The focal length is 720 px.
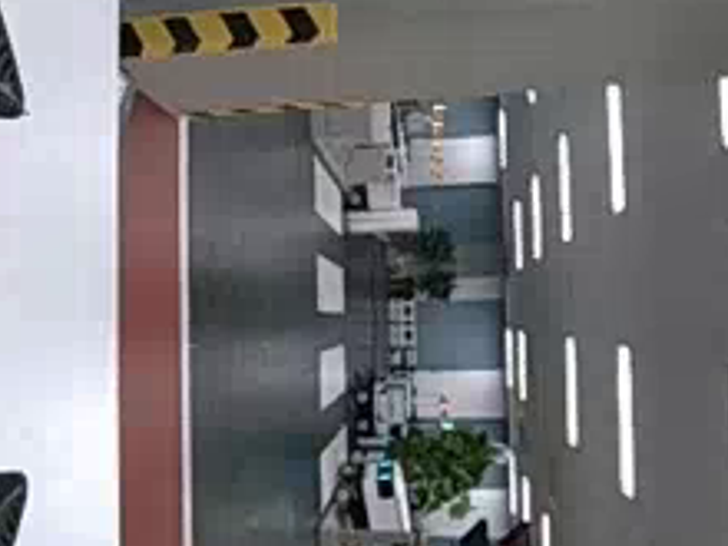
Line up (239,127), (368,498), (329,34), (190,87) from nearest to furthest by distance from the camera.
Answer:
(329,34)
(190,87)
(239,127)
(368,498)

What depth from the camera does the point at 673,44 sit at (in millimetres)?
2452

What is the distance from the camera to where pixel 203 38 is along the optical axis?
224.6cm

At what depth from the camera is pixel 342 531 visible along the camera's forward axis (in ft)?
22.12

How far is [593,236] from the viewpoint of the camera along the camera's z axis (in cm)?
745.2

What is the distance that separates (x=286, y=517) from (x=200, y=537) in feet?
6.28

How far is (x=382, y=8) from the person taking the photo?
2.18 meters

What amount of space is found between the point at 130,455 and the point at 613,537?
215.07 inches

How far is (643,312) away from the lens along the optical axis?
5.83m

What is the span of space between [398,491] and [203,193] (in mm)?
4715

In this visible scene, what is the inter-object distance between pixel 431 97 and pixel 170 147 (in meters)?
1.13

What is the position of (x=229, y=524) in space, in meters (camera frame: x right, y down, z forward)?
(-0.728, 1.357, 3.792)

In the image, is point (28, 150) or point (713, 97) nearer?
point (28, 150)

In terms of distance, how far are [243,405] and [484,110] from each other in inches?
325.17

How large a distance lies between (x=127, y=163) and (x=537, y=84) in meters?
1.57

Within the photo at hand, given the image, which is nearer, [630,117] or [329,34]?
[329,34]

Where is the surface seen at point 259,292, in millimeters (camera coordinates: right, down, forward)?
(-676, 127, 4566)

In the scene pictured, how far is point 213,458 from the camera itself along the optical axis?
353.8 cm

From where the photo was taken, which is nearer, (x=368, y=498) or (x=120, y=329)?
(x=120, y=329)

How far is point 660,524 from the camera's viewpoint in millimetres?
5445

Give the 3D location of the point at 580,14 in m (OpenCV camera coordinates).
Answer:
(0.640, -0.770, 2.211)

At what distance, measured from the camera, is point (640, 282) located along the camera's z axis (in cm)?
587.5

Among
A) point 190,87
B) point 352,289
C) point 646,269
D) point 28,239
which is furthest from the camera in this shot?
point 352,289
